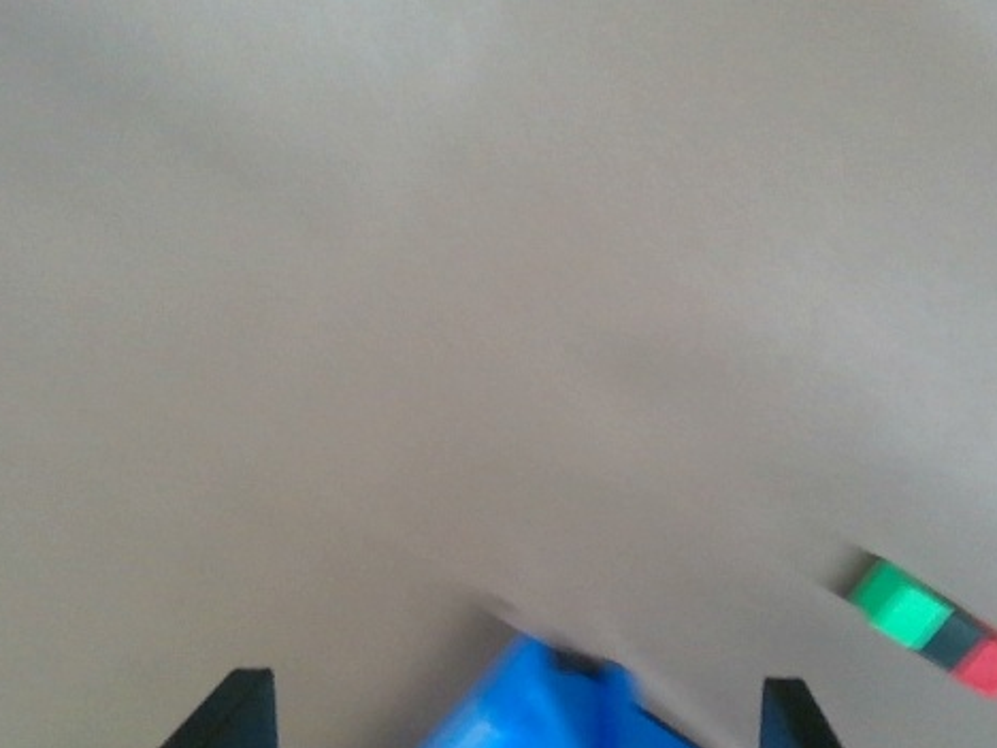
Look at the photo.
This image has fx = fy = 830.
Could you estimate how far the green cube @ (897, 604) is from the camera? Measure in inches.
Approx. 19.4 inches.
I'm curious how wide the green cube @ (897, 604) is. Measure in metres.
Approx. 0.036 metres.
